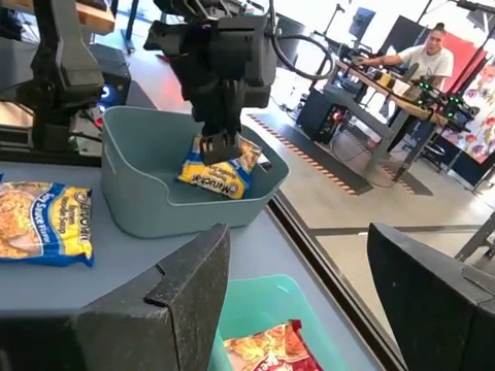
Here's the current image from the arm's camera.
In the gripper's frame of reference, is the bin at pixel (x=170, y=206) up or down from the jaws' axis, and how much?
12.7 cm down
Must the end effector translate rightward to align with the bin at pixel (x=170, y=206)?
No
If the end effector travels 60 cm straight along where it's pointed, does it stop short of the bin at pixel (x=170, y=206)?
No
